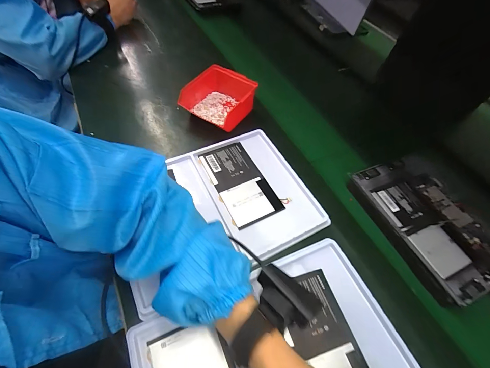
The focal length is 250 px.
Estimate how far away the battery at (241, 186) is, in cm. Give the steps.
Opposite edges: (222, 145), (263, 219)
Actual span ~ 15.7 cm
Apparent span = sqrt((263 - 222)**2 + (219 - 145)**2) = 85 px
Depth = focal length * actual span / apparent span = 250 * 15.7 / 85 = 46.2 cm
